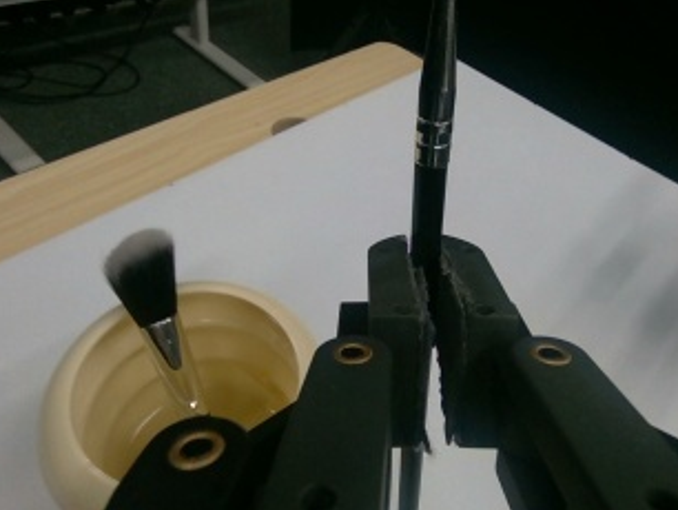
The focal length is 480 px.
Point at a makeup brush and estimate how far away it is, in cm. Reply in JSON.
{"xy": [138, 262], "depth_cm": 17.6}
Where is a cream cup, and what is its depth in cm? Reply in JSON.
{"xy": [109, 406], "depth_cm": 21.6}
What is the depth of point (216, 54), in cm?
175.7
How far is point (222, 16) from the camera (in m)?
2.03
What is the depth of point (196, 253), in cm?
33.7
